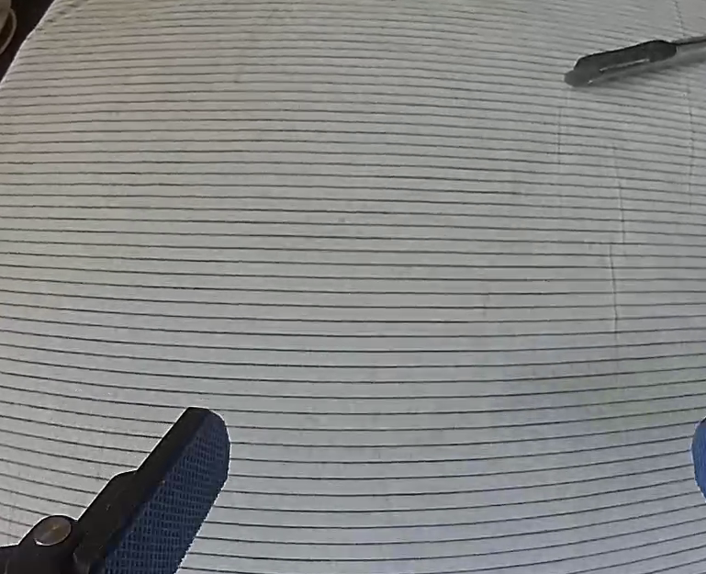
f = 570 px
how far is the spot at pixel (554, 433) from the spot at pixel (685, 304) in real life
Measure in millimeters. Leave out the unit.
71
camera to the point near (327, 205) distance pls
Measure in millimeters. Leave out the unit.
192
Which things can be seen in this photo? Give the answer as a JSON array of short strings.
["striped cloth-like surface", "dark-handled tool", "gripper fingers with blue pads"]
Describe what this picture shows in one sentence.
A gripper with blue-padded fingers is over a pale surface with thin dark stripes, and a dark-handled tool lies near the top right, partly out of view.
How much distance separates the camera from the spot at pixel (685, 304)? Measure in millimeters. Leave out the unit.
178
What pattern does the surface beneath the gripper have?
Thin dark stripes
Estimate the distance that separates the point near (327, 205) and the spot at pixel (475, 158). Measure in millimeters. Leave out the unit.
57
